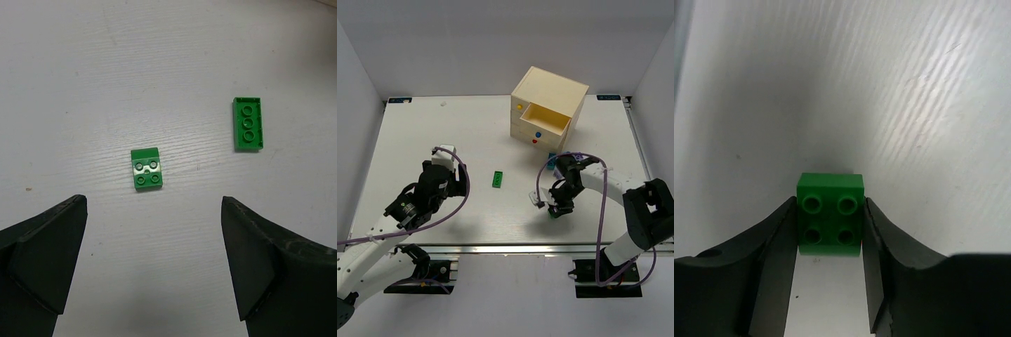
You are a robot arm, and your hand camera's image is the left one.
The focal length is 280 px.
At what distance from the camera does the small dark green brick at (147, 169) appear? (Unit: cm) 31.0 centimetres
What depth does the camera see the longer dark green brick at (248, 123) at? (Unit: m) 0.339 metres
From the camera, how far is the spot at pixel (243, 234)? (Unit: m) 0.108 metres
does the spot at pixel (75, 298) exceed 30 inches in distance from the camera nope
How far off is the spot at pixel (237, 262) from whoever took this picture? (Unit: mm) 117 millimetres
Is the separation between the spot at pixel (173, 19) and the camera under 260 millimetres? nope
